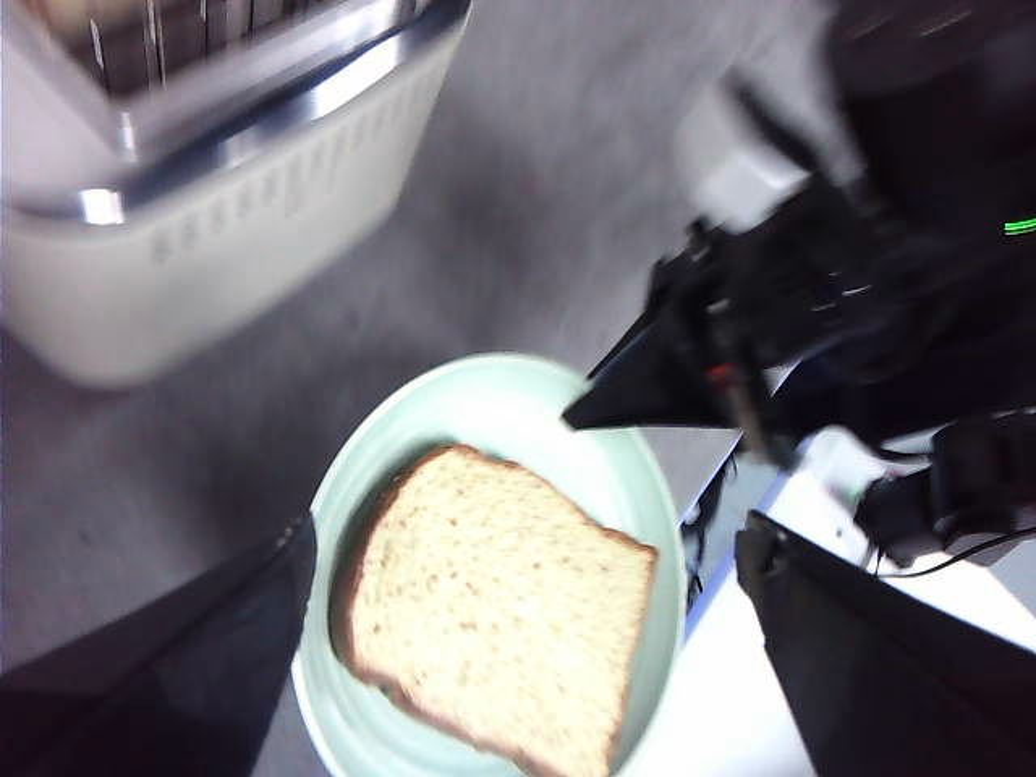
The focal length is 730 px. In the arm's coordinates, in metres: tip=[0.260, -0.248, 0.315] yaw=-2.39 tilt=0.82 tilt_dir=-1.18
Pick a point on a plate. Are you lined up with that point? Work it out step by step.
Plate: pixel (497, 403)
Where the gripper would land if lowered straight down: (384, 617)
Gap right in the image ≈ 0.047 m
Gap up in the image ≈ 0.094 m
Image right, in the arm's axes = (cos(yaw), sin(yaw)) = (cos(-2.39), sin(-2.39)) = (-0.731, -0.683)
Image up, in the arm's axes = (-sin(yaw), cos(yaw)) = (0.683, -0.731)
Move = gap right · image right + gap up · image up = 0.047 · (-0.731, -0.683) + 0.094 · (0.683, -0.731) = (0.030, -0.101) m
Goal = tip + move = (0.260, -0.248) + (0.030, -0.101) = (0.290, -0.349) m
Length of the move = √(0.030² + (-0.101)²) = 0.105 m
Lined up (within 0.02 m)? 0.105 ≥ 0.02, so no
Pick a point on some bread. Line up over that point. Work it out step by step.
Bread: pixel (488, 602)
Where the gripper would land if lowered straight down: (384, 617)
Gap right in the image ≈ 0.038 m
Gap up in the image ≈ 0.006 m
Image right, in the arm's axes = (cos(yaw), sin(yaw)) = (cos(-2.39), sin(-2.39)) = (-0.731, -0.683)
Image up, in the arm's axes = (-sin(yaw), cos(yaw)) = (0.683, -0.731)
Move = gap right · image right + gap up · image up = 0.038 · (-0.731, -0.683) + 0.006 · (0.683, -0.731) = (-0.024, -0.030) m
Goal = tip + move = (0.260, -0.248) + (-0.024, -0.030) = (0.236, -0.278) m
Length of the move = √((-0.024)² + (-0.030)²) = 0.038 m
Lined up to begin with (within 0.02 m)? 0.038 ≥ 0.02, so no
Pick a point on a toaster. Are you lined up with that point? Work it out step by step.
Toaster: pixel (203, 149)
Where the gripper would land if lowered straight down: (384, 617)
Gap right in the image ≈ -0.083 m
Gap up in the image ≈ 0.166 m
Image right, in the arm's axes = (cos(yaw), sin(yaw)) = (cos(-2.39), sin(-2.39)) = (-0.731, -0.683)
Image up, in the arm's axes = (-sin(yaw), cos(yaw)) = (0.683, -0.731)
Move = gap right · image right + gap up · image up = -0.083 · (-0.731, -0.683) + 0.166 · (0.683, -0.731) = (0.174, -0.065) m
Goal = tip + move = (0.260, -0.248) + (0.174, -0.065) = (0.434, -0.313) m
Length of the move = √(0.174² + (-0.065)²) = 0.186 m
Lined up (within 0.02 m)? 0.186 ≥ 0.02, so no
